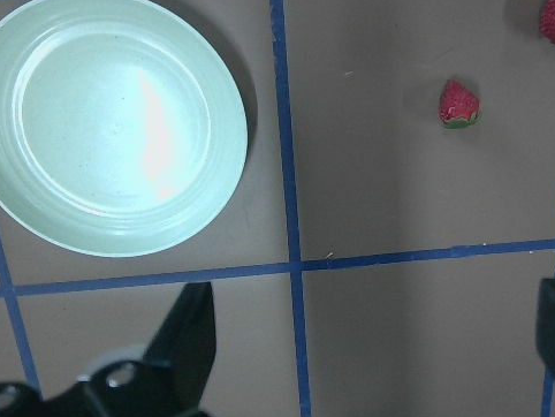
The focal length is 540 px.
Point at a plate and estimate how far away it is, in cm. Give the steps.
Pixel: (103, 115)
Opposite edges: (32, 231), (175, 15)
Size in pixels = sqrt((175 - 32)^2 + (231 - 15)^2) = 259 px
True size ≈ 19.7 cm
Depth = focal length * true size / size in pixels = 540 * 19.7 / 259 = 41.1 cm
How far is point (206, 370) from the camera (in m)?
0.136
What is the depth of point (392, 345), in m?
0.501
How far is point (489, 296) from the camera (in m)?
0.494
